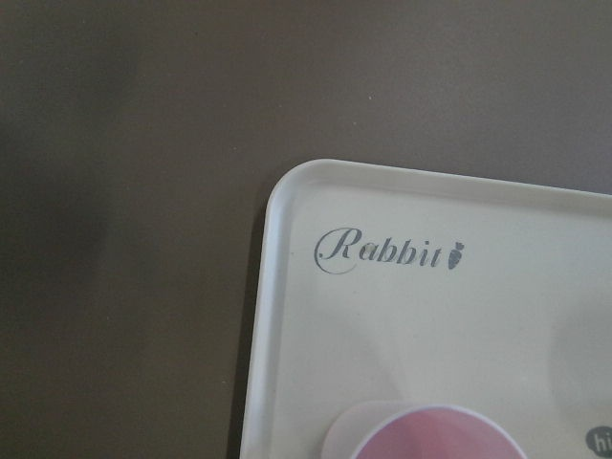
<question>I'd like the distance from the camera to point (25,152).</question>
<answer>Around 24.3 cm.</answer>
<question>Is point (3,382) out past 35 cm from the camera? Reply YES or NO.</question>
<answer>NO</answer>
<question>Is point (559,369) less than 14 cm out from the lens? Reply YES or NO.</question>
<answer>NO</answer>
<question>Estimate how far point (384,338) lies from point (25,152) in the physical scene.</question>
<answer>I'd say 22.2 cm.</answer>
